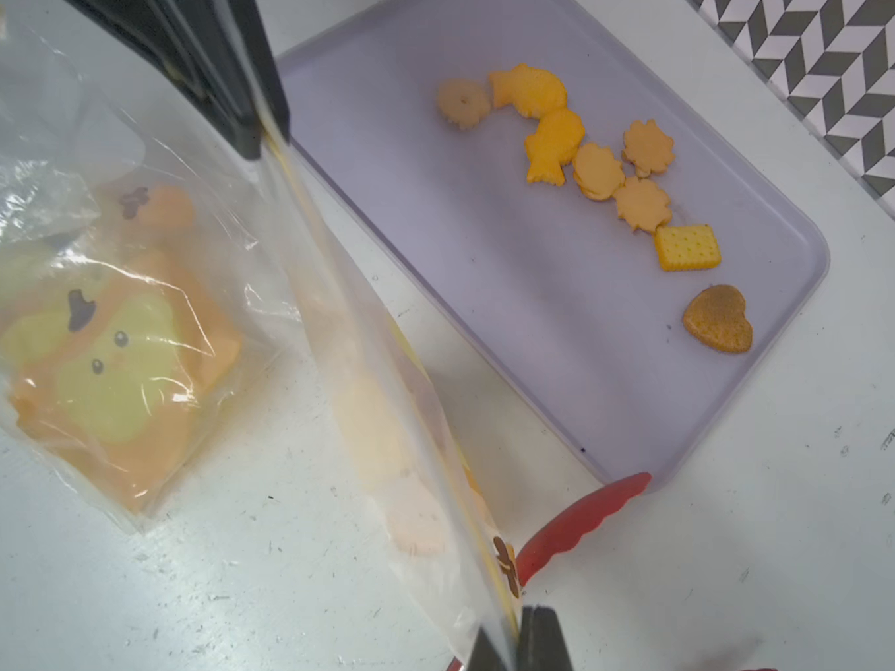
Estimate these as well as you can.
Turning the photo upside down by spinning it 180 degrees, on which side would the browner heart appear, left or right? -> left
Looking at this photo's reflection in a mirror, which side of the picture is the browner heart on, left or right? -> left
